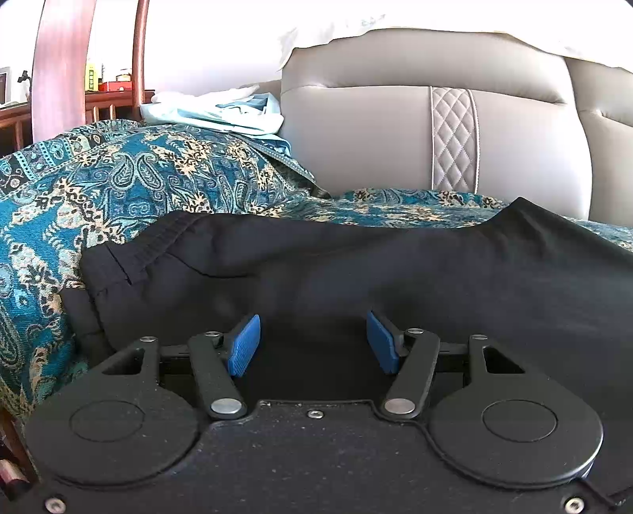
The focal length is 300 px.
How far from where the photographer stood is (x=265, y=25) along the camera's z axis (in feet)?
2.687

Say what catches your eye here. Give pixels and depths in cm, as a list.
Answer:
- teal paisley cover (118,186): 25.7 cm
- pants (357,269): 19.8 cm

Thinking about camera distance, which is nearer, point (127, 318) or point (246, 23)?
point (127, 318)

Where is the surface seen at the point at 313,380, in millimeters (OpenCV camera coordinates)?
(-1, 61, 126)

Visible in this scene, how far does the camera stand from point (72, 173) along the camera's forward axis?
221 millimetres

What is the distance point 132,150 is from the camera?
30.5 centimetres

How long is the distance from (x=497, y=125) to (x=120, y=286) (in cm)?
59.8

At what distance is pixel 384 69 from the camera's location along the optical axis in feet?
1.710

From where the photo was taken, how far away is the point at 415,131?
0.482 meters

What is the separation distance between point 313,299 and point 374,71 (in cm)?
54.9

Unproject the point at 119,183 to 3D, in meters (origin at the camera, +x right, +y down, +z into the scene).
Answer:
(-0.211, -0.069, 0.260)

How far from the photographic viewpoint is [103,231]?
22.3 cm

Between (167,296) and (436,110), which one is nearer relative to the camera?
(167,296)

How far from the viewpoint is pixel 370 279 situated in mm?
189

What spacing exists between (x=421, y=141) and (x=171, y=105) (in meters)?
0.500

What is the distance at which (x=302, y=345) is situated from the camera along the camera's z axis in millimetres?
146

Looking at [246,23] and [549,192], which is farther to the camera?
[246,23]

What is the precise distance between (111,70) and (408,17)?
1.198 meters
